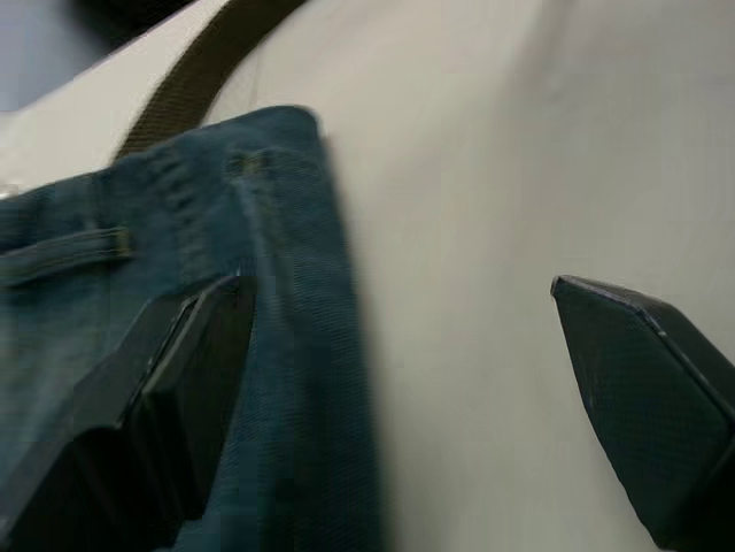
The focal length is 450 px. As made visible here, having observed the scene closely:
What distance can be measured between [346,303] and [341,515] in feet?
0.19

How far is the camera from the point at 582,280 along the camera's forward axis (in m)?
0.09

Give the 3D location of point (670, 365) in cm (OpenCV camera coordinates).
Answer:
(4.3, 1.3, 6.3)

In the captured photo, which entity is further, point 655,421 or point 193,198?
point 193,198

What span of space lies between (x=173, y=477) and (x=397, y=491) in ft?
0.21

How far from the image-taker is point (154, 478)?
0.194ft

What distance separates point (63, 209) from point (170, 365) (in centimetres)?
14.5

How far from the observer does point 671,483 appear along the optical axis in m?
0.06

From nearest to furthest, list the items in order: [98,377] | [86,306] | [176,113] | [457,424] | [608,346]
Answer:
[98,377] → [608,346] → [457,424] → [86,306] → [176,113]

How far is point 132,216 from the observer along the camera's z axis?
0.544 feet

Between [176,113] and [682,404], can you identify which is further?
[176,113]

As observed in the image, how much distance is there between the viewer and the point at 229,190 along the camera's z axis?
0.15m

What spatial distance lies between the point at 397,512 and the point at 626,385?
0.207 feet

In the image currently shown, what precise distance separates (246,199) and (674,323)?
0.12m

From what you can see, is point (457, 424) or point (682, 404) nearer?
point (682, 404)

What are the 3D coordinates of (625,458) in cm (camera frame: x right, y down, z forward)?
(4.3, 3.1, 7.4)

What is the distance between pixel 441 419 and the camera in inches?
4.57

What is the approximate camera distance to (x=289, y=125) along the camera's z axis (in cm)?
16.9

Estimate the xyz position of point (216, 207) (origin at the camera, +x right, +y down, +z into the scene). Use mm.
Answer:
(-51, -23, 154)

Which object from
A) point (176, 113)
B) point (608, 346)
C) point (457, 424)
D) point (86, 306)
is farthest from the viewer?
point (176, 113)

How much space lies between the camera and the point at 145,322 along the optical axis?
2.64 inches

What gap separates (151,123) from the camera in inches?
8.66

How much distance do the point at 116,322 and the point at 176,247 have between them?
0.03 m
